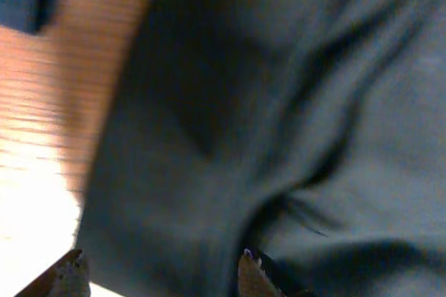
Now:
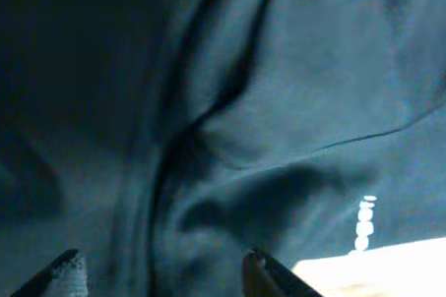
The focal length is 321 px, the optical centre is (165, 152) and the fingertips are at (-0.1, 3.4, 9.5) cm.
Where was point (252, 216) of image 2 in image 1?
[329, 276]
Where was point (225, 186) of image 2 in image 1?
[306, 245]
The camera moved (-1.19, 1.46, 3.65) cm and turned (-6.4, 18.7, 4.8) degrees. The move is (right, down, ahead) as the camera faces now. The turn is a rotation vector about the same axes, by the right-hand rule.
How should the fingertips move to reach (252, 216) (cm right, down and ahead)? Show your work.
Same point in image 1: (329, 276)
Lens distortion: small
With the camera's turn undone = (329, 276) rotated by (6.4, -18.7, -4.8) degrees = (216, 218)
Parallax in x = 216 - 252 = -36 px
Pixels from centre = 216 - 165 = 51 px
Depth = (focal length × move right - pixels from centre × move ahead) / parallax = (321 × (-1.19) - 51 × 3.65) / (-36) = (-381.99 - 186.15) / (-36) = -568.14 / (-36) = 15.8 cm
Right of the camera = (x - centre x) × depth / focal length = (252 - 165) × 15.8 / 321 = 4.3 cm
Down from the camera = (y - centre y) × depth / focal length = (216 - 152) × 15.8 / 321 = 3.2 cm
From the fingertips = (right, down, depth) - fingertips = (4.3, 3.2, 15.8) - (-0.1, 3.4, 9.5) = (4.4, -0.2, 6.3) cm
Would the fingertips close on that exact spot? no
